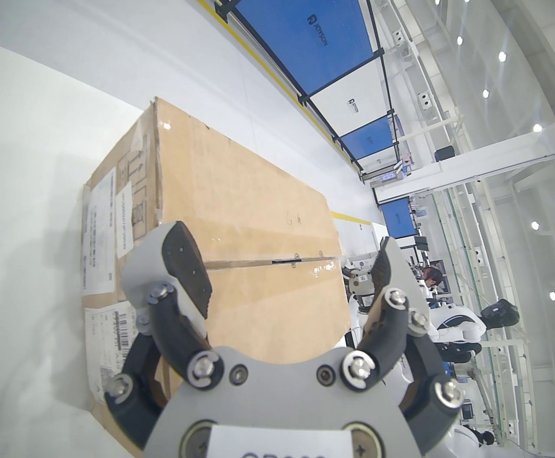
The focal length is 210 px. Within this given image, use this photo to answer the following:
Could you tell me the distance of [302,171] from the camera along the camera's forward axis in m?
2.382

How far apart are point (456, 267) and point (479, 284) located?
746 millimetres

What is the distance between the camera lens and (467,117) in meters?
5.347

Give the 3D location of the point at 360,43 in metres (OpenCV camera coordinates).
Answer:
(0.840, -1.992, 2.097)

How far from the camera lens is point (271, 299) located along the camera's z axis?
0.184 m

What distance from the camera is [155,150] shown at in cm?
12.8

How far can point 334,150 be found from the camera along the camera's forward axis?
148.55 inches

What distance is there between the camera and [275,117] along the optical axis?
208.8 cm

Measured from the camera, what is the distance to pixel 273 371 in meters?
0.062

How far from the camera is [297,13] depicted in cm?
176.7

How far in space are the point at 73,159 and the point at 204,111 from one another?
126.7 centimetres

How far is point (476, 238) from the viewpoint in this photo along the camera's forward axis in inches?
222.74

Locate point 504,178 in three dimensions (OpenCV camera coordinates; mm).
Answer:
(6132, -1397, 5227)

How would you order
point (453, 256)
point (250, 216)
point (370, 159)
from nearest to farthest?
point (250, 216) → point (370, 159) → point (453, 256)

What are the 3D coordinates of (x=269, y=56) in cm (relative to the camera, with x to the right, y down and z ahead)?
(-13.3, -192.4, 221.7)

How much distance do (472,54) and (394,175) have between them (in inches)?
137.83

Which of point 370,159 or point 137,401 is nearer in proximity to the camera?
point 137,401

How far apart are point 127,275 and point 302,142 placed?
274.6 cm

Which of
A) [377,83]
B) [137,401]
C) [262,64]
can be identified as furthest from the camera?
[377,83]

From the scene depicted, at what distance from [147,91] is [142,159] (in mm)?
1187

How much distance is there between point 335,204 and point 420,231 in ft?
16.477
